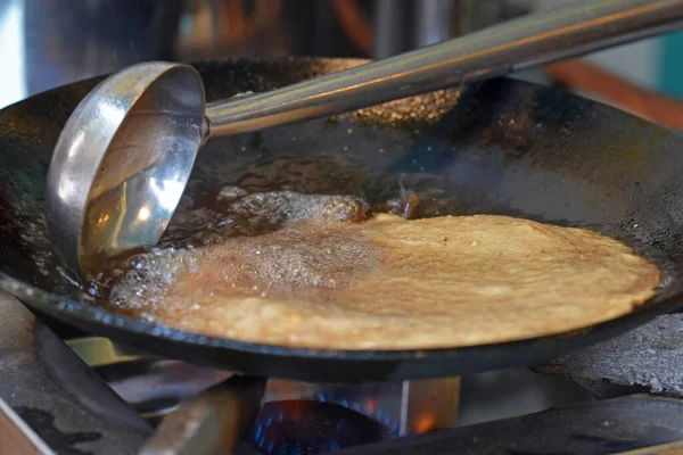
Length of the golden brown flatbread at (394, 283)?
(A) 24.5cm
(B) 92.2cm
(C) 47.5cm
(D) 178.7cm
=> A
